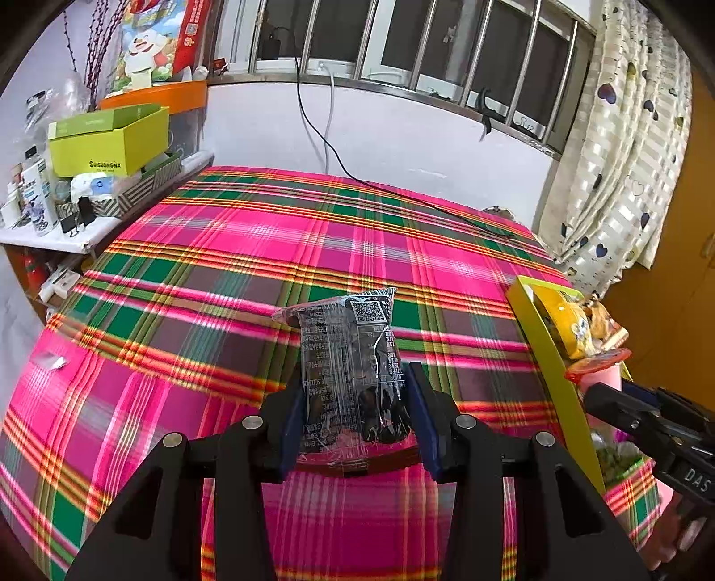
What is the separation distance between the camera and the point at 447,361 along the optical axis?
0.235 m

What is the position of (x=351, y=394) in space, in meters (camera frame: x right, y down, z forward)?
(-0.002, 0.037, 0.102)

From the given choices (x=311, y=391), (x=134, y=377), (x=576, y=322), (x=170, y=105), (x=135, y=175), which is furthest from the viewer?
(x=170, y=105)

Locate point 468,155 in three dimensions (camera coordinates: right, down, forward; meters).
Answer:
(0.305, -0.392, 0.626)

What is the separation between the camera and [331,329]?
0.113 m

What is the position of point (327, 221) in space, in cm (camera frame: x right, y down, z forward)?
(-3.9, -11.1, 37.8)

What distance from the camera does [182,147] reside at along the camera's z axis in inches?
20.67

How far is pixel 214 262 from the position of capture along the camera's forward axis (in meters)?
0.273

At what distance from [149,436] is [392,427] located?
169mm

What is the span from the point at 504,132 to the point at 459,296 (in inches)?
23.55

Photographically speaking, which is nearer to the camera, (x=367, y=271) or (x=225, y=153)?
(x=367, y=271)

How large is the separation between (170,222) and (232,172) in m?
0.228

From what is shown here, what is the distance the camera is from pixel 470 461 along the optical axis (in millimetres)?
60

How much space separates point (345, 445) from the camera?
0.094 m

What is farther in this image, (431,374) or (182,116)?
(182,116)

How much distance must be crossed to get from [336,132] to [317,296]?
55.0 cm

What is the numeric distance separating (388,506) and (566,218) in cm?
84.7

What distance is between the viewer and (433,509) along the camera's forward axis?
13.9 cm

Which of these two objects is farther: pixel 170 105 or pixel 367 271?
pixel 170 105

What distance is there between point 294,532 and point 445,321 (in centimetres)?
23.3

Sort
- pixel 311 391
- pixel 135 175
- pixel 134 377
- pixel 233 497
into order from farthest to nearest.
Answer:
pixel 135 175 → pixel 134 377 → pixel 311 391 → pixel 233 497

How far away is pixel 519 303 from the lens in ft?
0.976

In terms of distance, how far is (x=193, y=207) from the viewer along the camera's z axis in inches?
14.02
